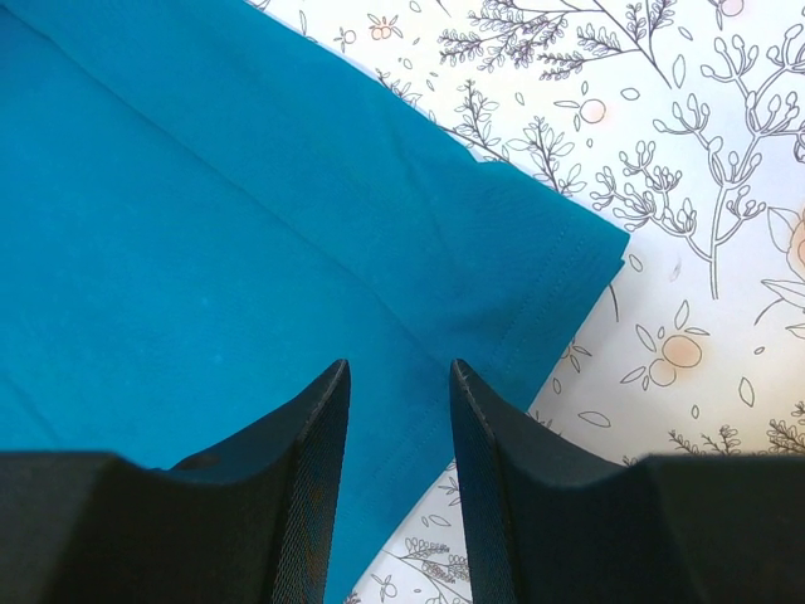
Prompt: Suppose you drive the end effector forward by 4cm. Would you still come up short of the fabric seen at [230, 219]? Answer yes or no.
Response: Yes.

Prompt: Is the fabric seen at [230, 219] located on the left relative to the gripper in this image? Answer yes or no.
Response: Yes.

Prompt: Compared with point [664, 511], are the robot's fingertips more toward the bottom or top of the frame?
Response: Top.

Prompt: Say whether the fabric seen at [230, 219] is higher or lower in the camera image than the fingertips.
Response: Higher.

